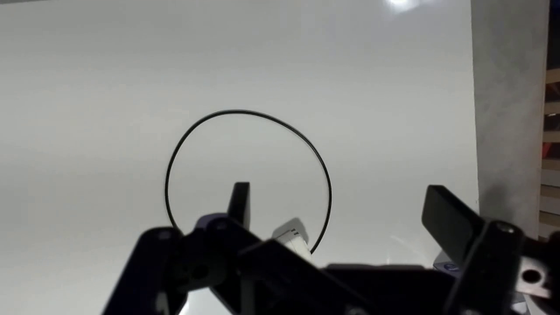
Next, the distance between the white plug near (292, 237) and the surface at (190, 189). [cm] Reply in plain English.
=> It comes to 15.5 cm.
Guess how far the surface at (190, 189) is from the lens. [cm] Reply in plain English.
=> It's about 42.4 cm away.
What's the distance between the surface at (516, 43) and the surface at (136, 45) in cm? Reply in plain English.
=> Around 60.3 cm.
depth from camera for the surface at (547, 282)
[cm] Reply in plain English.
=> Depth: 11.2 cm.
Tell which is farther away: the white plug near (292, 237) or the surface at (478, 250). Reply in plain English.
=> I think the white plug near (292, 237).
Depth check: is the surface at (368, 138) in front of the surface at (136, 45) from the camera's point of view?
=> No.
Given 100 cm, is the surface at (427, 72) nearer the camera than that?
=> Yes.
